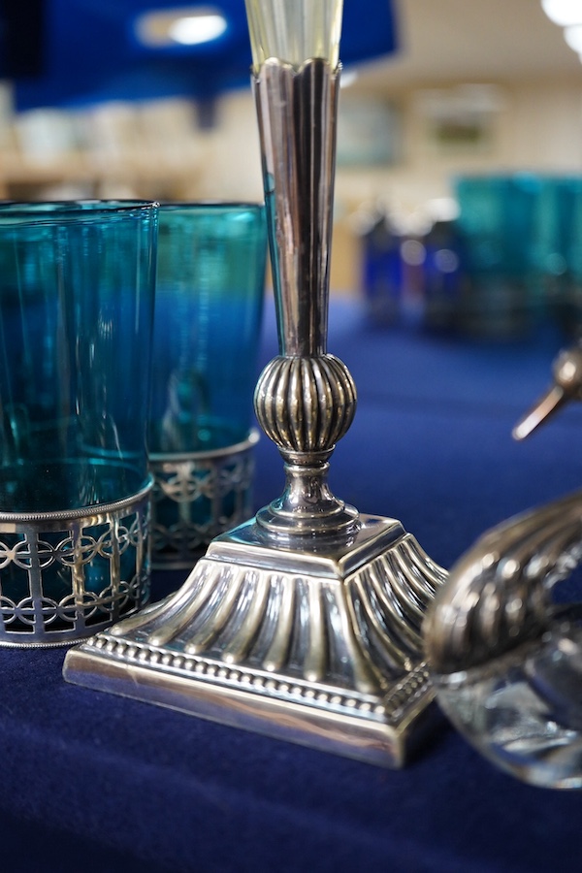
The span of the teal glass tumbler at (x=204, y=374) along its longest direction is 10.2cm.
